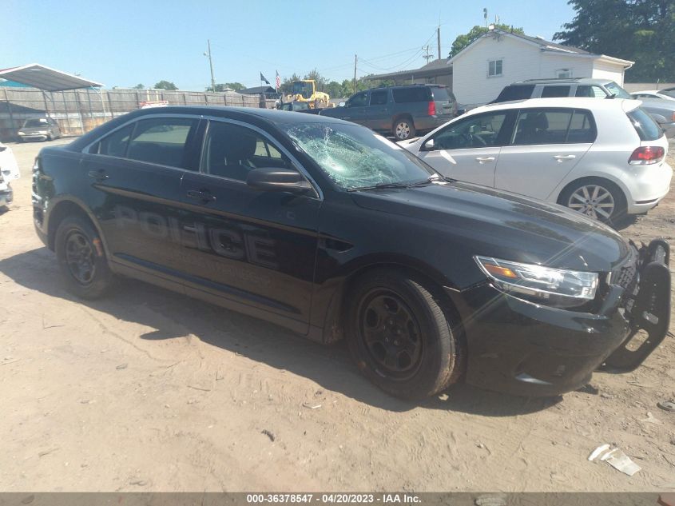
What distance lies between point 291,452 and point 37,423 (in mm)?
1522

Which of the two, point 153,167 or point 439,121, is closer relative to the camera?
point 153,167

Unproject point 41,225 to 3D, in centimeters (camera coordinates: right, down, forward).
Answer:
(-287, -27, 501)

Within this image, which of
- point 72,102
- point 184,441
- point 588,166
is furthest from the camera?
point 72,102

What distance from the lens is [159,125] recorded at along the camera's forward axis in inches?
173

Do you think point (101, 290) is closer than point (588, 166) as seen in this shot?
Yes

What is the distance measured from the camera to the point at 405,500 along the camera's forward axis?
2406 millimetres

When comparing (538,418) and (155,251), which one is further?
(155,251)

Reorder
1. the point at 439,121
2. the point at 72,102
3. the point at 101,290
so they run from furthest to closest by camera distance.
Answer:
the point at 72,102, the point at 439,121, the point at 101,290

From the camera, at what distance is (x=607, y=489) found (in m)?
2.44

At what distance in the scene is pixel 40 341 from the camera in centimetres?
404

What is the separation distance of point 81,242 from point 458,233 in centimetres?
353

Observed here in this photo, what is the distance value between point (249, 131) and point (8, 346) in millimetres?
2476

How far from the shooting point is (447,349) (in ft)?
9.41

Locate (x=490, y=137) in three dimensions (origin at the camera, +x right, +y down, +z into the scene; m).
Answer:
(2.08, -1.57, 7.03)

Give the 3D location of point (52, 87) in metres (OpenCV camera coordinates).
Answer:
(-17.26, -10.01, 31.31)

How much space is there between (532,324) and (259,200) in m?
1.91

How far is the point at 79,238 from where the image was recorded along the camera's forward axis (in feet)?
15.5

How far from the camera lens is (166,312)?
455 centimetres

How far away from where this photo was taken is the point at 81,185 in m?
4.58

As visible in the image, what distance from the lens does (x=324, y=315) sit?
330 centimetres

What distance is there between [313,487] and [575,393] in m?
1.77

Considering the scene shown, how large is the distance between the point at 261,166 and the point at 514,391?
240 centimetres
